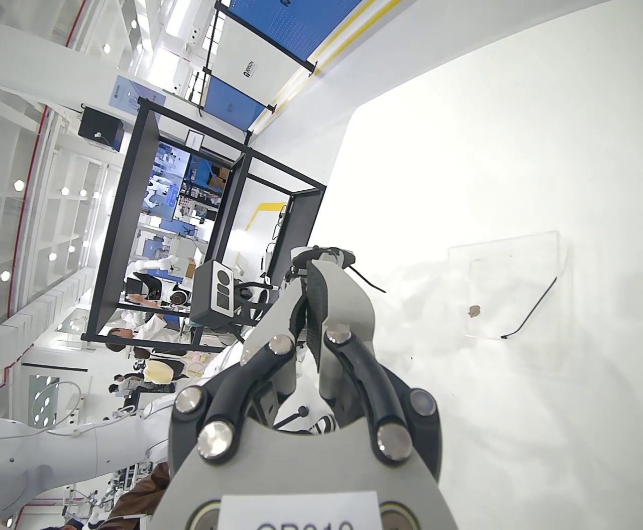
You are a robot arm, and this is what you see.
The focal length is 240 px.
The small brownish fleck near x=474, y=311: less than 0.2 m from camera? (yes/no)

No.

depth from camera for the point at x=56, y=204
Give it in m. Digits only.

3.59

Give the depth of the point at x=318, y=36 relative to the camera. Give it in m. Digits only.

2.32

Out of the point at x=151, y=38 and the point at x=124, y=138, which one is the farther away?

point at x=151, y=38

